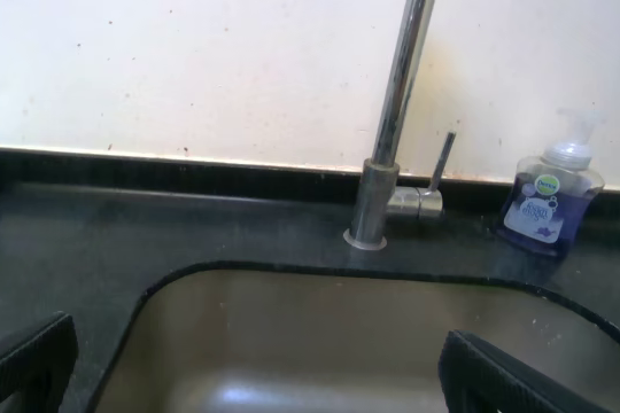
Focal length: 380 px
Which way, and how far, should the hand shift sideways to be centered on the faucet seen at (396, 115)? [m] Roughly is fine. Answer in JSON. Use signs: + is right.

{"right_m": 0.13}

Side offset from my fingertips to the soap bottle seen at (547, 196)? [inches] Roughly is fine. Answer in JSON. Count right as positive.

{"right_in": 12}

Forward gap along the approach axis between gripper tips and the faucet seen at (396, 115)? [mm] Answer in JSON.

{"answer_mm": 292}

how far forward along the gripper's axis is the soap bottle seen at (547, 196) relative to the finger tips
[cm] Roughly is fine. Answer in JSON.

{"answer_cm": 30}

